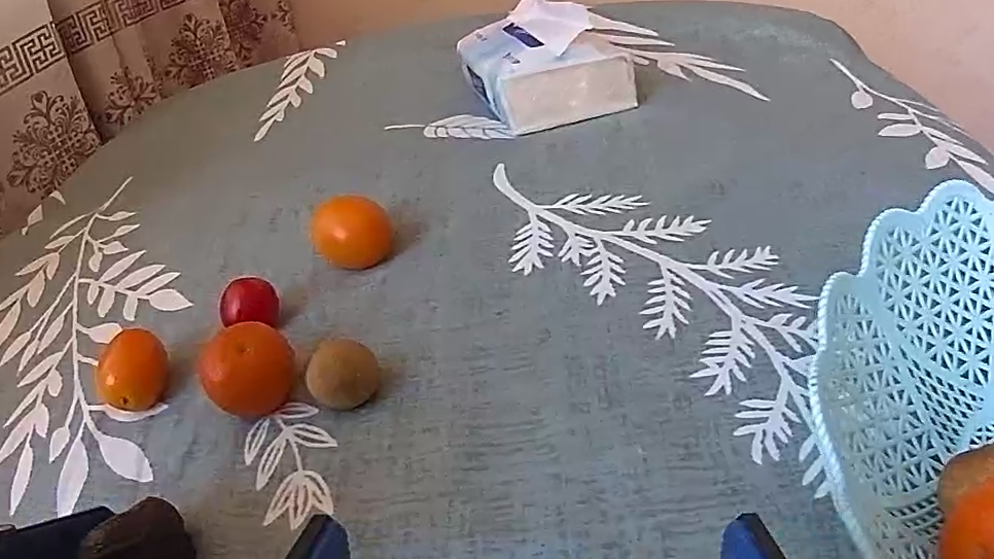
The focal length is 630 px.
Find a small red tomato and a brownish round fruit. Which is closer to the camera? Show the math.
Small red tomato: at (247, 299), depth ≈ 27.1 cm
Brownish round fruit: at (344, 373), depth ≈ 23.0 cm
Compare the depths: 23.0 < 27.1
Closer to the camera: brownish round fruit
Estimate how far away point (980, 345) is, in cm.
19.5
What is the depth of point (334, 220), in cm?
29.8
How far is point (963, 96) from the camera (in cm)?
107.4
